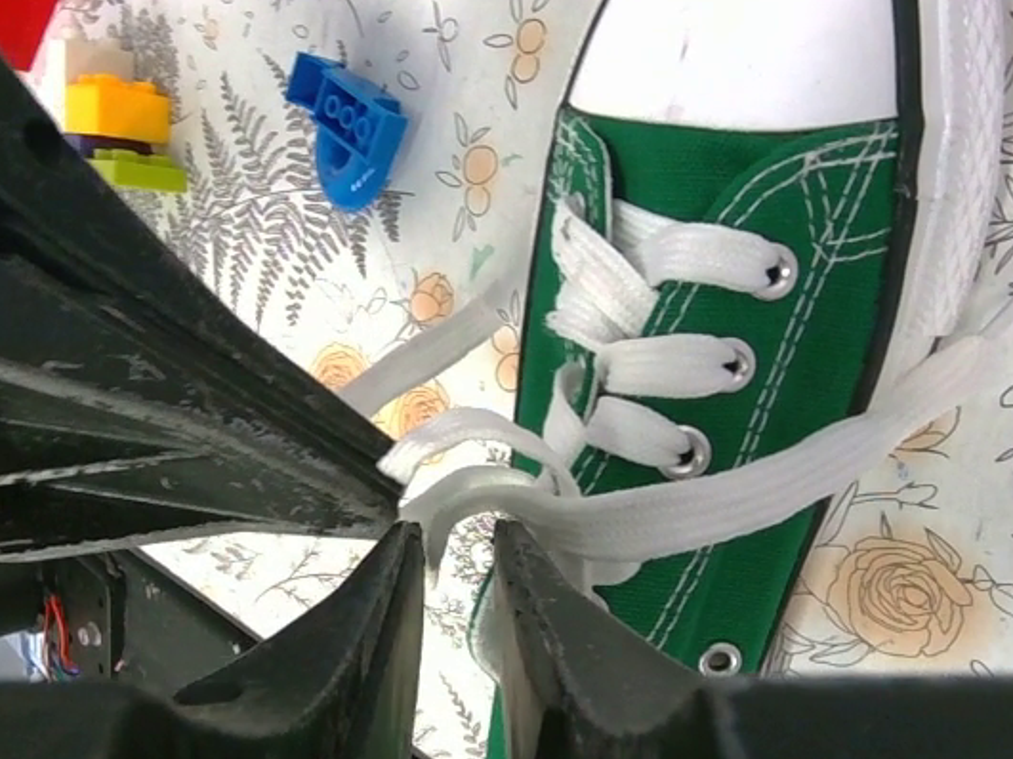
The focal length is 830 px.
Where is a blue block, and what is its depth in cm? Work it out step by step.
Location: (350, 105)
Edges: (327, 59), (379, 192)
Apparent span = √((379 − 327)² + (192 − 59)²) = 143 px
Real span ≈ 4.3 cm
Depth = focal length × real span / apparent span = 830 × 4.3 / 143 = 25.0 cm
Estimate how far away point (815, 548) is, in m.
0.19
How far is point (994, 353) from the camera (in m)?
0.16
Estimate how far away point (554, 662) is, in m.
0.08
